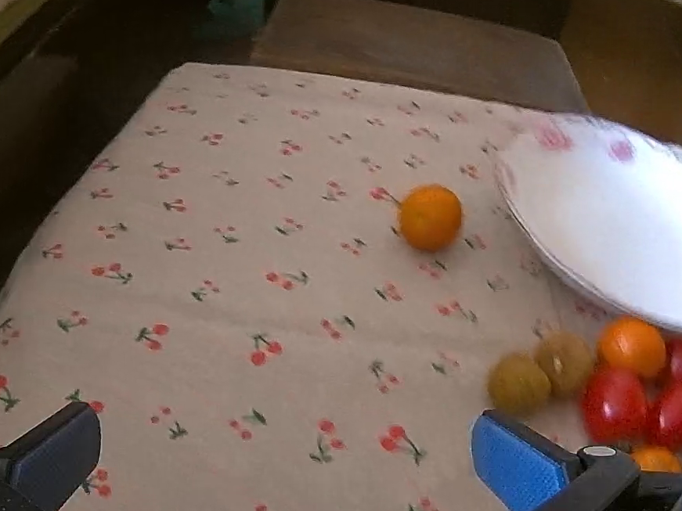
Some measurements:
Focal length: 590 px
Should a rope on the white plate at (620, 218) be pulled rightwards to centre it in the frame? no
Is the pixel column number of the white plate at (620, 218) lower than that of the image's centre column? no
